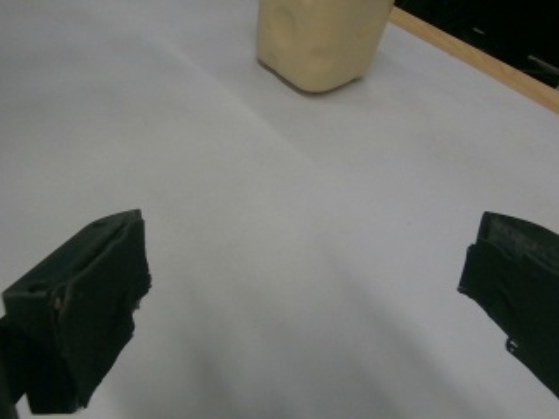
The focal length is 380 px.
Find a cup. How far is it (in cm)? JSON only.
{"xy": [322, 41], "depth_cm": 27.1}
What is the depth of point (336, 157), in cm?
26.7
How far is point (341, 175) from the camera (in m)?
0.257
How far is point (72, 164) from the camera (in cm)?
23.3
